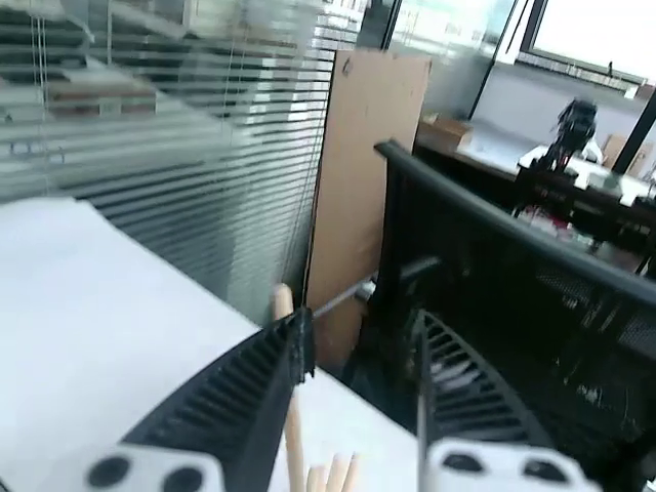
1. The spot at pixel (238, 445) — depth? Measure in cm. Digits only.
8.3
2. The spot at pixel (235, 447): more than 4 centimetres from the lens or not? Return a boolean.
True
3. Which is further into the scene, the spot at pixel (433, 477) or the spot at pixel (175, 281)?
spot at pixel (175, 281)
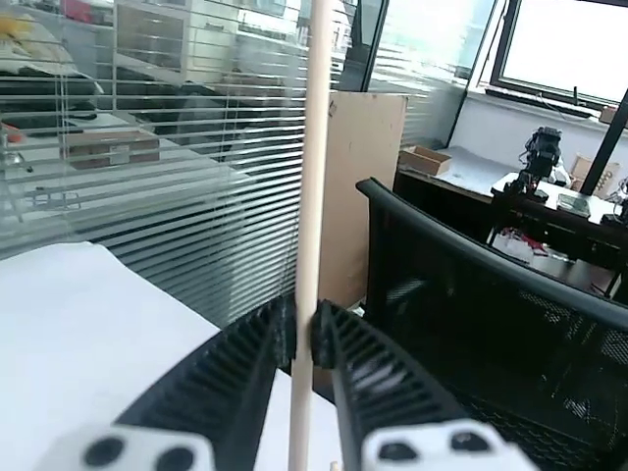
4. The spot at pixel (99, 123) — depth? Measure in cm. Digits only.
68.6
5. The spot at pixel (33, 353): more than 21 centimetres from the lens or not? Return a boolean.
True
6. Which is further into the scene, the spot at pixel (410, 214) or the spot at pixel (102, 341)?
spot at pixel (410, 214)
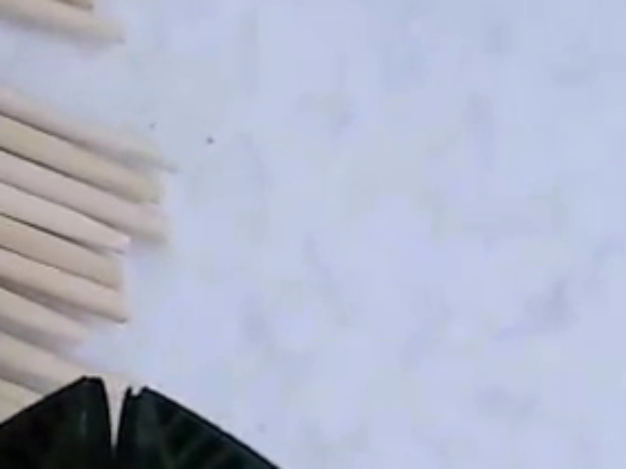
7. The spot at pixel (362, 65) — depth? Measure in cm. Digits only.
22.9
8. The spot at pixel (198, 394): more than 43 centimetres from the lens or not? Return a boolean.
False
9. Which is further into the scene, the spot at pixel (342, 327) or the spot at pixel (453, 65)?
spot at pixel (453, 65)
